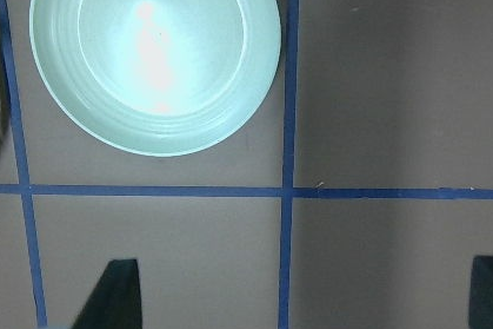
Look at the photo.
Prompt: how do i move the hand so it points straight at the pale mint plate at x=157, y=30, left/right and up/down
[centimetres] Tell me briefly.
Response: Approximately 10.6 cm to the left and 6.2 cm up.

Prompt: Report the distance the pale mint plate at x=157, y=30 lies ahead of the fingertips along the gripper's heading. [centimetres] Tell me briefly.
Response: Around 30.9 cm to go.

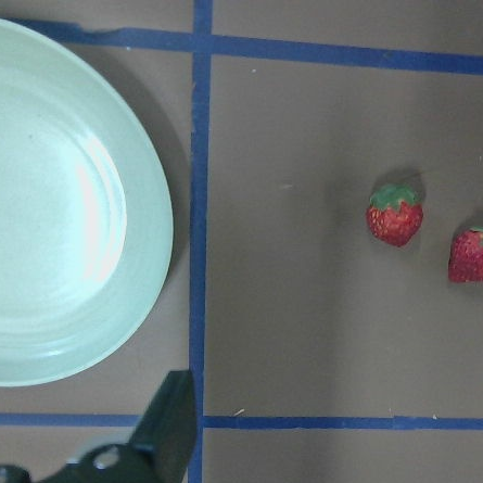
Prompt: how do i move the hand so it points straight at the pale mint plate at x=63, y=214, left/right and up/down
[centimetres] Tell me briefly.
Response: Approximately 15.3 cm to the left and 3.6 cm up.

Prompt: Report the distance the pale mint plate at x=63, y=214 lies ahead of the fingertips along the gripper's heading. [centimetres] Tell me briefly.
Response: Around 13.4 cm to go.

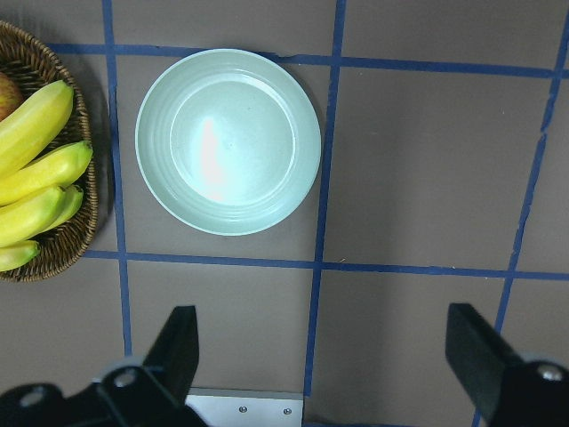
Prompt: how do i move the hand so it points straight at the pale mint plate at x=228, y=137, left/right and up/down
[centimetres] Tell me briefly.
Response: Approximately 8.8 cm to the left and 5.7 cm up.

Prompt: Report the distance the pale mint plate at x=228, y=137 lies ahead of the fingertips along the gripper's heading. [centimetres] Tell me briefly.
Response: Around 31.7 cm to go.

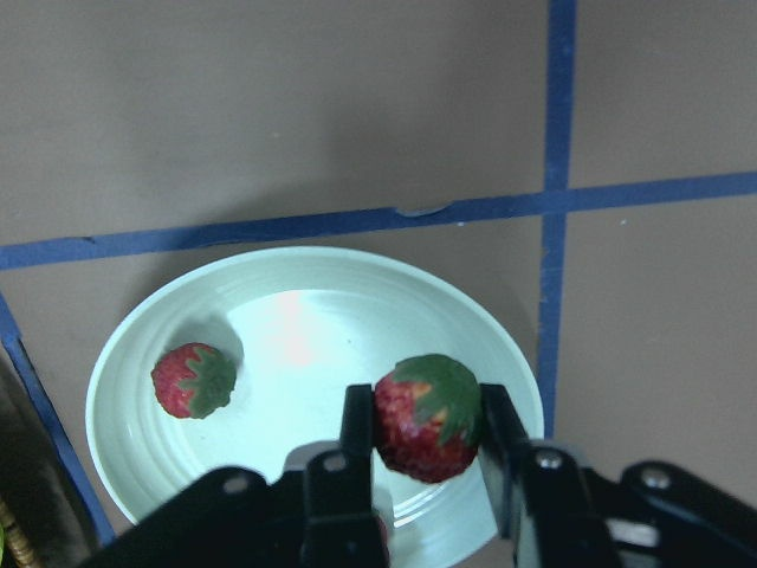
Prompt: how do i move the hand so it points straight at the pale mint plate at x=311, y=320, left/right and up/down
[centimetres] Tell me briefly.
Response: Approximately 4.5 cm to the left and 0.7 cm up.

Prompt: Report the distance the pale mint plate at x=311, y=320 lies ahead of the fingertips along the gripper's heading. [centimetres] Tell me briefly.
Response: Around 7.8 cm to go.

